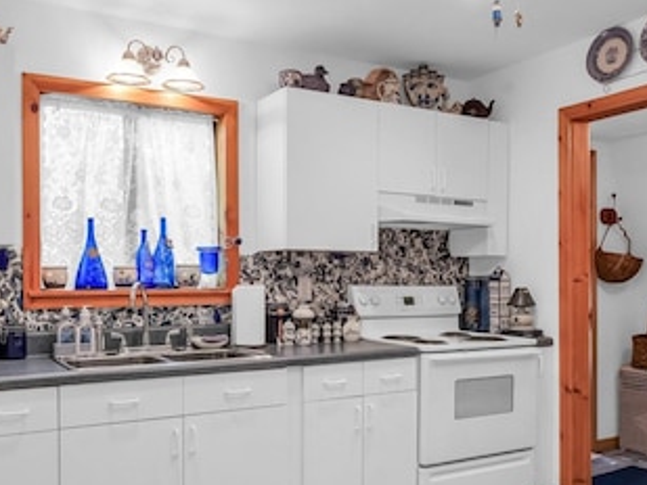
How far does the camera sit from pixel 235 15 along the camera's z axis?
3.30 metres

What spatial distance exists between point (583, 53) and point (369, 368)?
2037 mm

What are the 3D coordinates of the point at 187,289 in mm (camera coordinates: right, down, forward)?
(-678, 240, 3375)

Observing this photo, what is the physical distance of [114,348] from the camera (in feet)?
10.2

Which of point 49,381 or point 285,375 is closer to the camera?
point 49,381

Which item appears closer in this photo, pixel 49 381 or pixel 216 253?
pixel 49 381

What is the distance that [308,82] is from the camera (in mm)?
3619

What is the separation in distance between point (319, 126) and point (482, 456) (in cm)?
188

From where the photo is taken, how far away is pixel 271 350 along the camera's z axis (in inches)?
128

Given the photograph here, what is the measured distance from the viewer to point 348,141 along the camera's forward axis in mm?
3590

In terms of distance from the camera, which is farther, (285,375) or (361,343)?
(361,343)

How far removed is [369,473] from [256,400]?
715mm

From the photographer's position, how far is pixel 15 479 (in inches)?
91.1

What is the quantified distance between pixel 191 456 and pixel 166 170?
1.46 meters

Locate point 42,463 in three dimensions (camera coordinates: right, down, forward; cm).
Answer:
(-100, 79, 236)

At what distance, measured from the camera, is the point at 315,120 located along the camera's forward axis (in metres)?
3.49

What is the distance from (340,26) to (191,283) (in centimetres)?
147

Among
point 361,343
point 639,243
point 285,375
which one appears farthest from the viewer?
point 639,243

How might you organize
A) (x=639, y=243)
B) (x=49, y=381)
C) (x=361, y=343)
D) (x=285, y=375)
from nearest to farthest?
(x=49, y=381)
(x=285, y=375)
(x=361, y=343)
(x=639, y=243)

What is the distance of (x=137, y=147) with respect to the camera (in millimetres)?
3368

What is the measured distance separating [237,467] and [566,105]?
2.57 metres

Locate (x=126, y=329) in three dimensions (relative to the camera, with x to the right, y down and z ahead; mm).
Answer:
(-928, 414, 3179)

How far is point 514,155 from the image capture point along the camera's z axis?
4158mm
